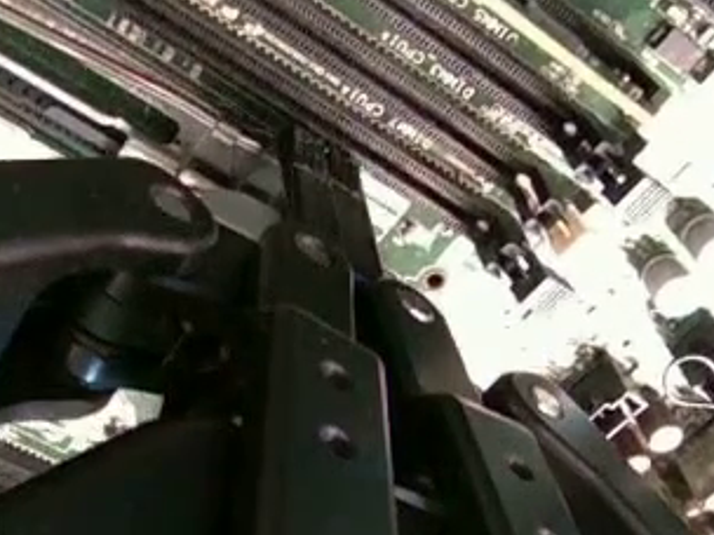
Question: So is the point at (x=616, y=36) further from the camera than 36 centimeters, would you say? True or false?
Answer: False

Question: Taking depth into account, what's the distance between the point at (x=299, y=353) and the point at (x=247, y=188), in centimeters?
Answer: 6.1 centimeters

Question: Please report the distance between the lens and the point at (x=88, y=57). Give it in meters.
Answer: 0.144 meters

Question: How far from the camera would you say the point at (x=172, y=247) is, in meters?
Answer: 0.111 meters

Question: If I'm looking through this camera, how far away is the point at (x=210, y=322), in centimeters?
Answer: 11.6 centimeters

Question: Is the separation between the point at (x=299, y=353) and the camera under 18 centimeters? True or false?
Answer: True

